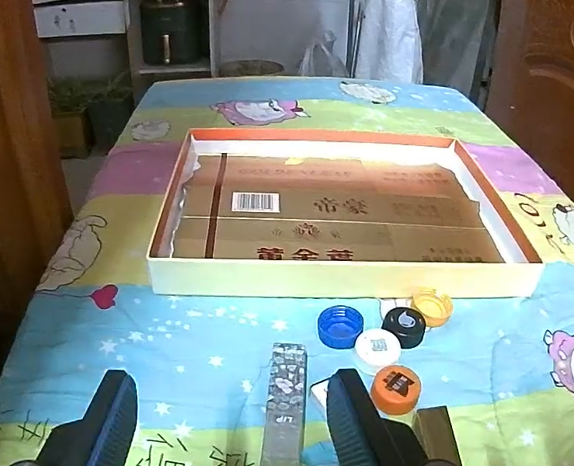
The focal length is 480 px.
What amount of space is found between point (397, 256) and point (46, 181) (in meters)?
0.295

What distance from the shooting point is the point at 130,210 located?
41.8cm

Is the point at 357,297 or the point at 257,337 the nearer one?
the point at 257,337

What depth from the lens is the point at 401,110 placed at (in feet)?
2.241

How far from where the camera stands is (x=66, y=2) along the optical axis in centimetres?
154.4

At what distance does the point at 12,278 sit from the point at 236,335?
0.173 m

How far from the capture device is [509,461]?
0.232 meters

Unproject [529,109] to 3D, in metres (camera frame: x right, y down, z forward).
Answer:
(0.599, -0.303, 1.038)

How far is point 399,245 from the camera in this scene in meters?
0.394

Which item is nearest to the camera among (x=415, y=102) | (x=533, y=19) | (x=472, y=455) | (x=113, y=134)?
(x=472, y=455)

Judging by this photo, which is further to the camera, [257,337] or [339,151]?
[339,151]

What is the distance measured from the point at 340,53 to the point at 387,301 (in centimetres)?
203.6

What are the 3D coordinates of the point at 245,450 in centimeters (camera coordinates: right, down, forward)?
(-2.1, 11.7, 23.8)

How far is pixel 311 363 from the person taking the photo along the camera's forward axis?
0.294m

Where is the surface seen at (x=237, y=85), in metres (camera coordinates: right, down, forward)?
(-0.076, -0.237, 0.739)

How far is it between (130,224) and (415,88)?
23.26 inches

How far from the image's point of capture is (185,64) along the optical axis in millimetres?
1820

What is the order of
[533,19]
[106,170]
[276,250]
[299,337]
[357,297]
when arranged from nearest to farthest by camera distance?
[299,337]
[357,297]
[276,250]
[106,170]
[533,19]

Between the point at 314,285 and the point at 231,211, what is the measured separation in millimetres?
125

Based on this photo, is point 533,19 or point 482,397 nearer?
point 482,397

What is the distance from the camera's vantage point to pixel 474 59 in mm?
1501

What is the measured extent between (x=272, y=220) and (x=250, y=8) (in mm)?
1934

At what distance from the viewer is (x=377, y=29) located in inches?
60.71
